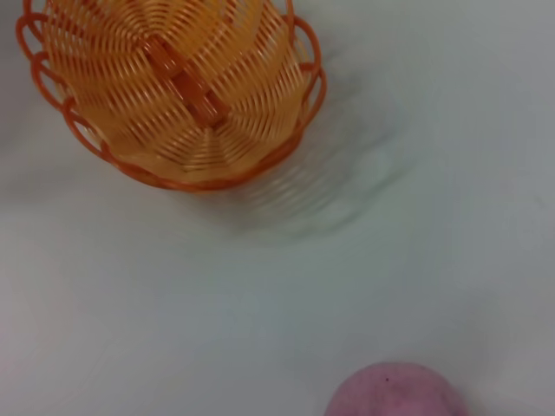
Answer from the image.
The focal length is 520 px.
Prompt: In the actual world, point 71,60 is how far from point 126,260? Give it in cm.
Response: Best guess: 11cm.

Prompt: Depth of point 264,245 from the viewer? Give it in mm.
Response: 250mm from the camera.

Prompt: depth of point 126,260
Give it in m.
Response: 0.25m or so.

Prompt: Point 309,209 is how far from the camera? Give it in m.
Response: 0.26m.

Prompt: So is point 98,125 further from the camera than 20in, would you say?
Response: no

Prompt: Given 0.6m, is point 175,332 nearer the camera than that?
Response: yes

